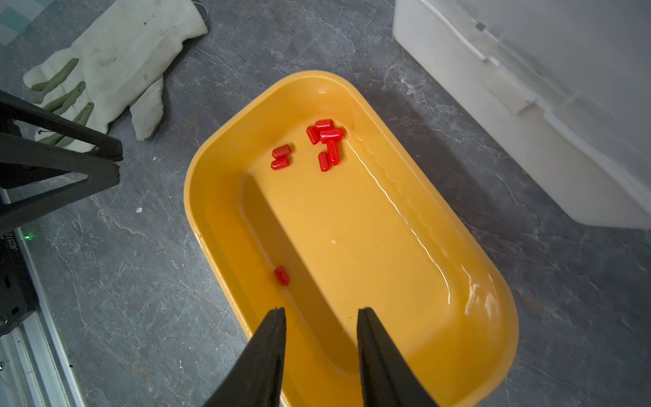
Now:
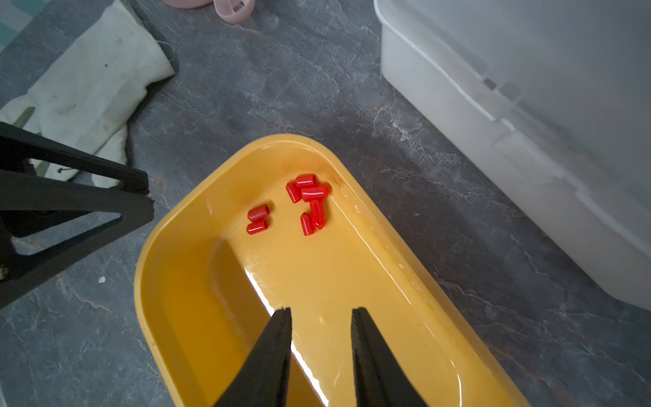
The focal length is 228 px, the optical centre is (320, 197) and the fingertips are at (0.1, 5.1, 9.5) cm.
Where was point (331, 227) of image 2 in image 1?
[344, 165]
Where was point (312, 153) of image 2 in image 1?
[335, 89]
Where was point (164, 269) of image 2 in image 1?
[205, 185]
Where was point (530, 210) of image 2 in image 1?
[513, 148]
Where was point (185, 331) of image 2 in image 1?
[222, 236]
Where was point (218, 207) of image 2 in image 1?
[245, 144]
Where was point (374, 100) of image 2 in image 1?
[386, 59]
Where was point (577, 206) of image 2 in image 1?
[545, 126]
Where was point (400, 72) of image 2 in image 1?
[409, 31]
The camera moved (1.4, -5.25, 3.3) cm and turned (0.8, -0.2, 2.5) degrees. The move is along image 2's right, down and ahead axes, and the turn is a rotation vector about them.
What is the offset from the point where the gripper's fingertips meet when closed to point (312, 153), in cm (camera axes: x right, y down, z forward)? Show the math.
Match in image 1: (335, 89)
Lens distortion: small, but non-square pixels can throw off triangulation
Depth ≈ 14.6 cm
Right of the camera ≈ -0.5 cm
Down from the camera ≈ -2.6 cm
Offset = (right, down, depth) - fingertips = (-0.5, -2.6, 14.6) - (0.1, 5.1, 9.5) = (-0.6, -7.7, 5.1) cm
Would closing now pinch that exact spot? no
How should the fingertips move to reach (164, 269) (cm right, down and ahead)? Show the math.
Match in image 1: (205, 185)
Lens distortion: small
Without the rotation = (205, 185) rotated by (-0.8, 0.2, -2.5) degrees = (206, 193)
Parallax in y = 193 - 269 = -76 px
Pixels from centre = 193 - 197 = -4 px
Depth = (focal length * move down - pixels from centre * move ahead) / parallax = (228 * (-5.25) - (-4) * 3.3) / (-76) = (-1197 - (-13.2)) / (-76) = -1183.8 / (-76) = 15.6 cm
Right of the camera ≈ -10.6 cm
Down from the camera ≈ 4.6 cm
Offset = (right, down, depth) - fingertips = (-10.6, 4.6, 15.6) - (0.1, 5.1, 9.5) = (-10.7, -0.5, 6.1) cm
Would closing now pinch that exact spot? no
